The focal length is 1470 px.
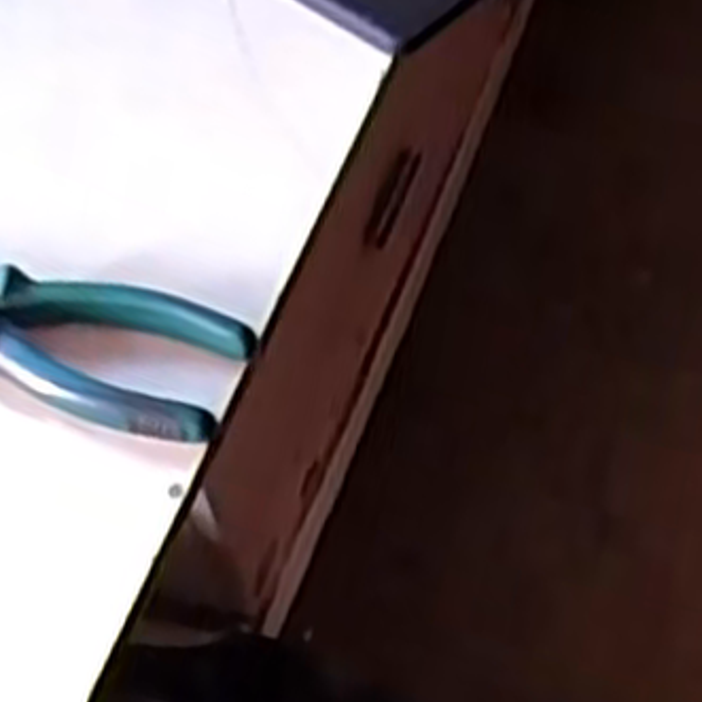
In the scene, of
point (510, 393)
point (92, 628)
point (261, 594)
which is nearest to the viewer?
point (92, 628)

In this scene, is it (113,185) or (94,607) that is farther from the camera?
(113,185)

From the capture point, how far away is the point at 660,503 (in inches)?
40.35

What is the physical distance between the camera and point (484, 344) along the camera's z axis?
1051mm

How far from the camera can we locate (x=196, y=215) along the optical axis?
0.610 m

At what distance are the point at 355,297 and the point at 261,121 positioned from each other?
1.050 ft

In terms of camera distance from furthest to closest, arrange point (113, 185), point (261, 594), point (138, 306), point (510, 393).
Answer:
point (510, 393) → point (261, 594) → point (113, 185) → point (138, 306)

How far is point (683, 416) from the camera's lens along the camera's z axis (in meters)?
1.047

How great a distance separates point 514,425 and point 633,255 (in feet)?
0.551

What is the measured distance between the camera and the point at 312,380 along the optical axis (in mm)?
927

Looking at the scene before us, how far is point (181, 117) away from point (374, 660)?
17.13 inches

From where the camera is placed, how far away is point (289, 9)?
670 mm

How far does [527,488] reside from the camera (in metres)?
1.015

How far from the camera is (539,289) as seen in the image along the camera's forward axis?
42.41 inches

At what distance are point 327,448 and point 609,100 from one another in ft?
1.271

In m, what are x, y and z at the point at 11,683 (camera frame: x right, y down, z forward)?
(-0.111, 0.110, 0.493)

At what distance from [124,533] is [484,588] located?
497 mm

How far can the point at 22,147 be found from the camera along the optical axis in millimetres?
640

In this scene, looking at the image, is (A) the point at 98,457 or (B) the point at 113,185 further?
(B) the point at 113,185

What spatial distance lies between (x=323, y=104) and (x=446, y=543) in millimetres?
429

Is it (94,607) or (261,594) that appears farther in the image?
(261,594)

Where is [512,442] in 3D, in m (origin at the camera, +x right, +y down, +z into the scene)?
(0.113, 0.063, 1.028)

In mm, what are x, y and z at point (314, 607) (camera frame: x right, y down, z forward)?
(-24, 166, 953)
